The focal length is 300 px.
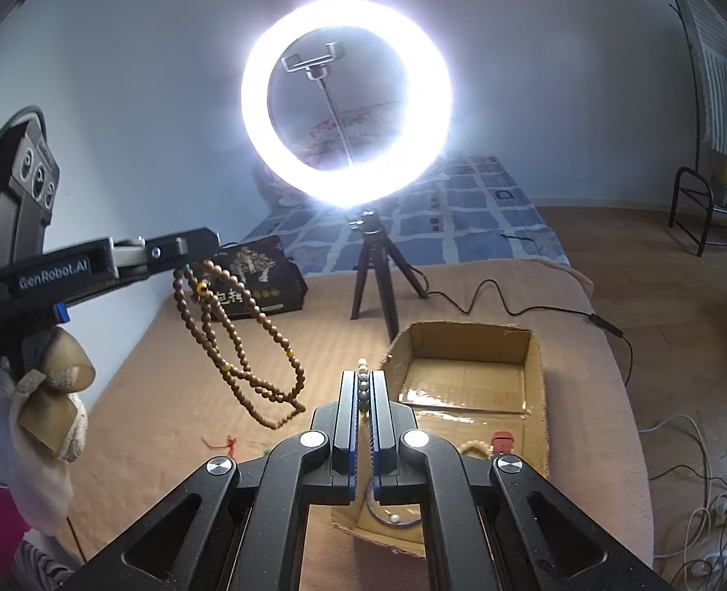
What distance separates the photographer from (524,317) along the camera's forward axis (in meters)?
0.423

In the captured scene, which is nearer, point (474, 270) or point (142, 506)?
point (142, 506)

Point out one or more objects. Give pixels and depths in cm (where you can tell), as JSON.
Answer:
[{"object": "cardboard box", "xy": [536, 363], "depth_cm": 29.0}, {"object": "tan bed cover", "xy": [183, 398], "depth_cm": 44.3}, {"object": "pale bead bracelet", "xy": [475, 449]}]

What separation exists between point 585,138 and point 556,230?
0.604 meters

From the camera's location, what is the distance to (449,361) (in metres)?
0.386

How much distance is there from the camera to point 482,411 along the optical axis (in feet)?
1.023

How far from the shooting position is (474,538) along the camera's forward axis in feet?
0.134

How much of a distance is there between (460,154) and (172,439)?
1.642m

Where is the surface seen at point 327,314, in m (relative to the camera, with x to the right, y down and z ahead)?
(-0.065, 0.034, 0.548)

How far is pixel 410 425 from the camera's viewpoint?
87 mm

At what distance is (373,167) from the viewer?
1.087 ft

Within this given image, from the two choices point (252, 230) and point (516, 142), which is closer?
point (252, 230)

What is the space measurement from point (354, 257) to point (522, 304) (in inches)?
16.14

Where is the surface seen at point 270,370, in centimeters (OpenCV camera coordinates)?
(-15.1, 12.1, 46.2)

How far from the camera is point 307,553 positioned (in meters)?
0.222

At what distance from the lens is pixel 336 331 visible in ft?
1.657

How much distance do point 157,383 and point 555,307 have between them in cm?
74.7

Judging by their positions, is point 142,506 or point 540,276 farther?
point 540,276
